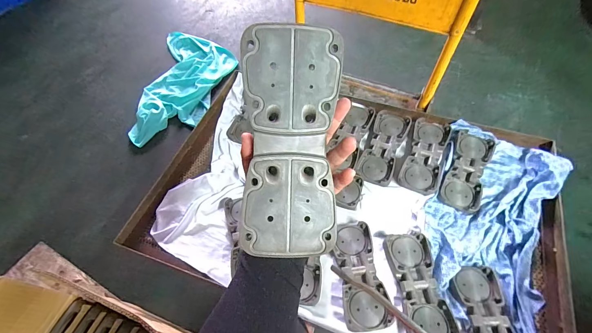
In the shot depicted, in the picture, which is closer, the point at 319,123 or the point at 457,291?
the point at 319,123

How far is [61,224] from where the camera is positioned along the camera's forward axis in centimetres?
98.9

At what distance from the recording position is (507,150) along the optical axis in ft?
2.793

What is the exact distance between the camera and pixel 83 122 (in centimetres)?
124.6

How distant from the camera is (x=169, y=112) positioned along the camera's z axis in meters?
1.170

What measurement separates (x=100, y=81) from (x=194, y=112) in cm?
55.7

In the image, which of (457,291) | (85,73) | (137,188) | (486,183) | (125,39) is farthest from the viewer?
(125,39)

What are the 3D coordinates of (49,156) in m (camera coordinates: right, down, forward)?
(-0.990, -0.039, 1.172)

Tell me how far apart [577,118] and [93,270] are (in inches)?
68.91

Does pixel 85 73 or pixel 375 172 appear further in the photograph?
pixel 85 73

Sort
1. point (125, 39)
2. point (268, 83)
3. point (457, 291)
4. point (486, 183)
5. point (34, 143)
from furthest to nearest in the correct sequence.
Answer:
point (125, 39) > point (34, 143) > point (486, 183) > point (457, 291) > point (268, 83)

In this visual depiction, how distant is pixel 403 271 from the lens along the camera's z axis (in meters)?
0.665

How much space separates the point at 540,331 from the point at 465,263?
0.577 ft

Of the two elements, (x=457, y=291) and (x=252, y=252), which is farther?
(x=457, y=291)

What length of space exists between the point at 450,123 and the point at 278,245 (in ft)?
2.527

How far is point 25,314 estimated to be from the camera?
52.3 cm

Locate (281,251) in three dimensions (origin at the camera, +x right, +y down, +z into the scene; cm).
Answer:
(-1.6, 9.0, 30.7)

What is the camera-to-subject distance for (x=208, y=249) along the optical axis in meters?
0.736

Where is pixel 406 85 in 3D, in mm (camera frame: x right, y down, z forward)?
(485, -356, 1275)

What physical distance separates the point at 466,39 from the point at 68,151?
1.754 meters

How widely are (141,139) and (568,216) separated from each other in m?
1.481

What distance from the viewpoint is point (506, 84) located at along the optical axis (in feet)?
3.958

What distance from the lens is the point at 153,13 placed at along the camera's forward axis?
5.400ft
